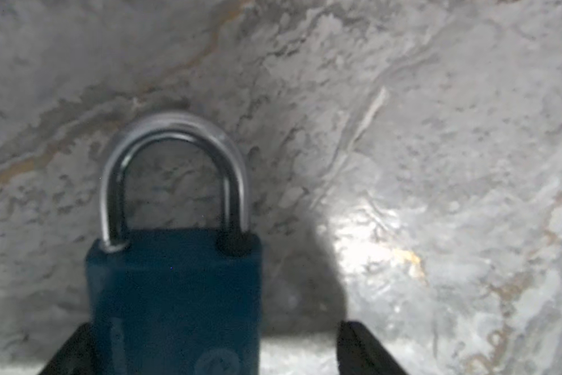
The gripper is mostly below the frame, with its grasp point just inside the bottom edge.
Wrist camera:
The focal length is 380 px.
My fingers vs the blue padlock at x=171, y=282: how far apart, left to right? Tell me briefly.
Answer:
About 1 centimetre to the left.
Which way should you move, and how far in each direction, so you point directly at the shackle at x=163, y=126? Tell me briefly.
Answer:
About 1 centimetre to the left and 5 centimetres up.
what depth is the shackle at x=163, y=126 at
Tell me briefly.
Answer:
It's roughly 8 centimetres from the lens.
